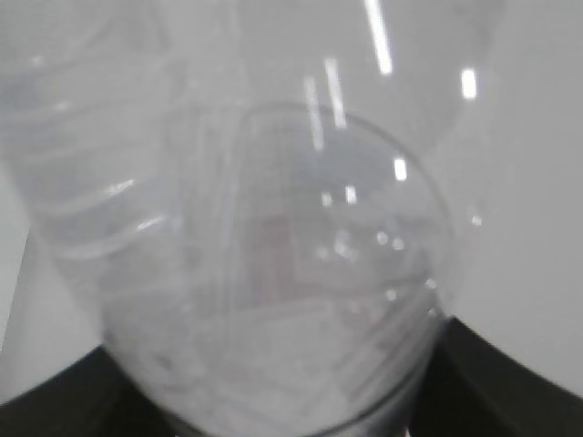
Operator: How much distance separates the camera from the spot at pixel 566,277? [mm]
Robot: Approximately 300 millimetres
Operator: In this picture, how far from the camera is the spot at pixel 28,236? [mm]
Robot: Approximately 440 millimetres
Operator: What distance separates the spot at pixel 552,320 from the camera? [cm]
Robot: Approximately 29.4 centimetres
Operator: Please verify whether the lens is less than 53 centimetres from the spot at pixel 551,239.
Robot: Yes
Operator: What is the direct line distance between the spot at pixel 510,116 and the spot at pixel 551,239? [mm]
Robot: Approximately 93 millimetres
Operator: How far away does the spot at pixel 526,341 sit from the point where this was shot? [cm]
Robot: Approximately 29.4 centimetres
